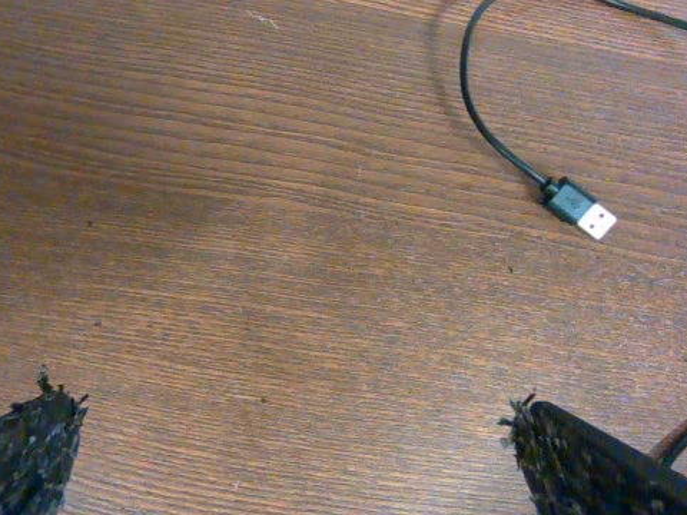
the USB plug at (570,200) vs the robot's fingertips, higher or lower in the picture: Higher.
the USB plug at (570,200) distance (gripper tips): 17.2 centimetres.
